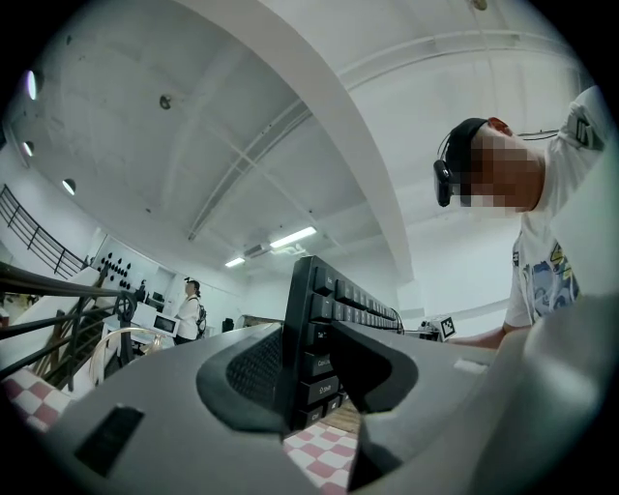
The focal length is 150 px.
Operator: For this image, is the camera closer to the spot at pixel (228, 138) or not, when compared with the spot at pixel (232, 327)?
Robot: Yes.
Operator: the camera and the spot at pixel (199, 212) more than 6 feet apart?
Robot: Yes.
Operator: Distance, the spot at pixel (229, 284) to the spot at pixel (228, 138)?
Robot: 17.4 feet.
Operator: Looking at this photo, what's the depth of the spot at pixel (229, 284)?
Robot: 18.3 feet.
